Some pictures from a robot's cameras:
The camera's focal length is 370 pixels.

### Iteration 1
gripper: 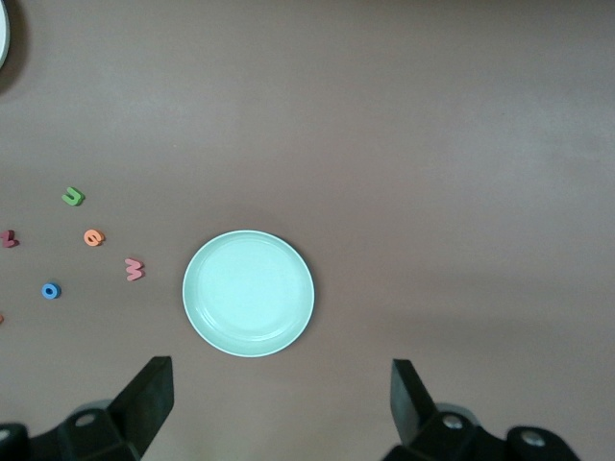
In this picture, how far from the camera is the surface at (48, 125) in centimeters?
55.5 cm
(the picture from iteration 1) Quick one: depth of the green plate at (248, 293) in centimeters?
58.1 cm

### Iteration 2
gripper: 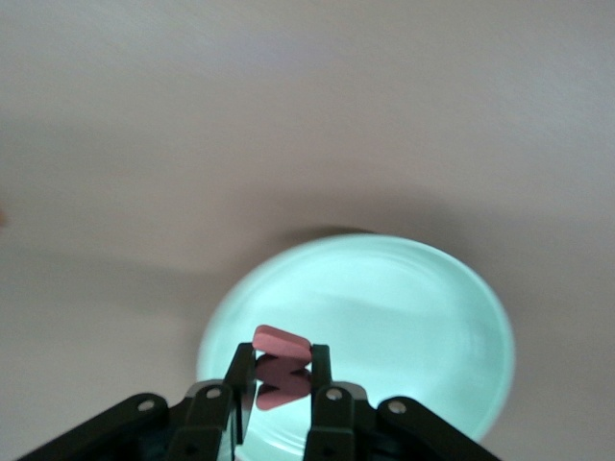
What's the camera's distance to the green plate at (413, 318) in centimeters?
24.9 cm
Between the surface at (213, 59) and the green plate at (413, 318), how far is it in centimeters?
20.2 cm
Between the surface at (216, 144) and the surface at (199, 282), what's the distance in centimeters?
9.0 cm

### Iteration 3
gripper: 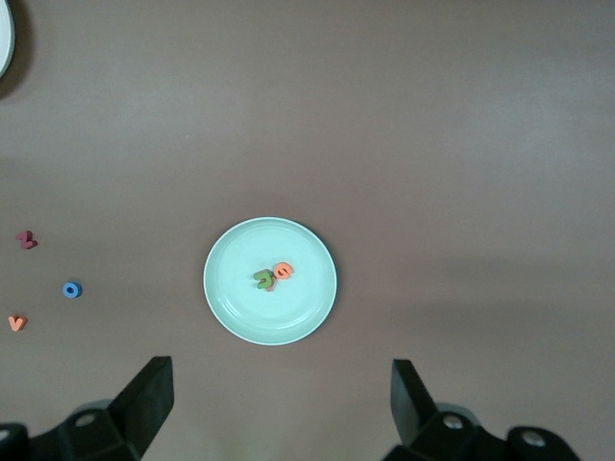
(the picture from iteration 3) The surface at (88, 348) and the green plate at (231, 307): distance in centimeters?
25.8 cm
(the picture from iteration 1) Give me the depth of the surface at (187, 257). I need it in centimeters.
57.9 cm
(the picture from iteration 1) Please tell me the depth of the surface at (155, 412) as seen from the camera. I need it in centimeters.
13.3 cm
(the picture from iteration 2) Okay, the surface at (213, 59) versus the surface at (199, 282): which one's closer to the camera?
The surface at (213, 59)
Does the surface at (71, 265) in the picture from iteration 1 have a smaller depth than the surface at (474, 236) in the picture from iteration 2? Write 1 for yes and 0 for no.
0
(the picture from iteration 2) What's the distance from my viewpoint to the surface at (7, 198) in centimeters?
22.3 cm
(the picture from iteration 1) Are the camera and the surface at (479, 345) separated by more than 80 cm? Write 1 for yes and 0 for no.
0
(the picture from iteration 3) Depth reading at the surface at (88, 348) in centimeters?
61.3 cm
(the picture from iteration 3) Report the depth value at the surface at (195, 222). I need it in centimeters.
56.8 cm
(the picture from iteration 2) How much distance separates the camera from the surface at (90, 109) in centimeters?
21.0 cm
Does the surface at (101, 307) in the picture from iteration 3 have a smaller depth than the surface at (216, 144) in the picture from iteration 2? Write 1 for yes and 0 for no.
0
